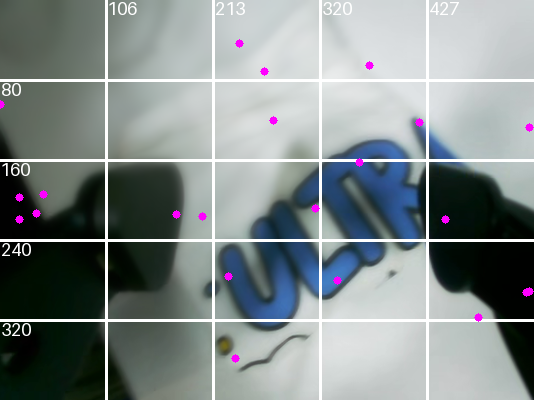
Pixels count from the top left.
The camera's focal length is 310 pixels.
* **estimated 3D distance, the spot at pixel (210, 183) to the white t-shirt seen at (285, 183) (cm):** 6.7
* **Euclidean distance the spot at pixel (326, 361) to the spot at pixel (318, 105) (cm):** 21.7
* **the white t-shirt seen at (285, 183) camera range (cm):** 26.5
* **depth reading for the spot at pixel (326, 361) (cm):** 23.5
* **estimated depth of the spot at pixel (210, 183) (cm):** 27.4
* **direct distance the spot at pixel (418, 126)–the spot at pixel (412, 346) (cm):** 17.8
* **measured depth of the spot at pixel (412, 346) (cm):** 22.2
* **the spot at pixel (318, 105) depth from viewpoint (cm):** 27.4
